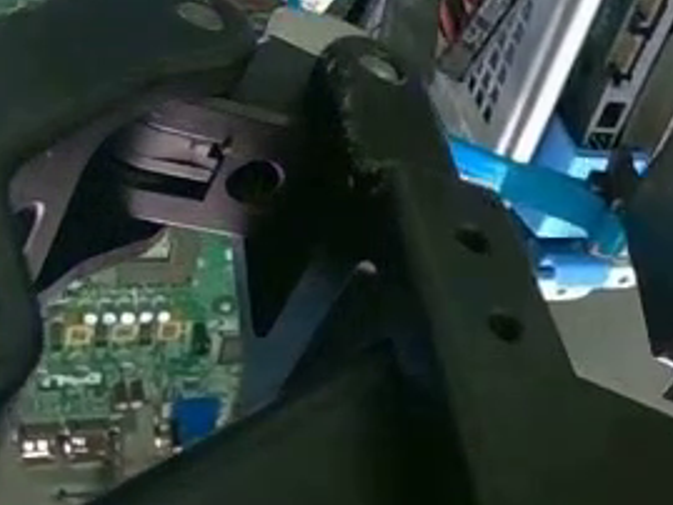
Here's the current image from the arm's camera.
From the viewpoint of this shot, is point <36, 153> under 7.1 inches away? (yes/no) Yes
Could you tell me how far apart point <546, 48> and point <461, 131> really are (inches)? 2.0
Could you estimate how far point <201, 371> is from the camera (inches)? 19.3
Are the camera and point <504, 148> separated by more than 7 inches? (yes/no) Yes
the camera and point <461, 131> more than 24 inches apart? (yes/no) No
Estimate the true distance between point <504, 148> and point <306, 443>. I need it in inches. 7.0
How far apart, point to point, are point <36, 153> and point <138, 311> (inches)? 14.4
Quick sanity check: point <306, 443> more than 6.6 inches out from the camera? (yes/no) No
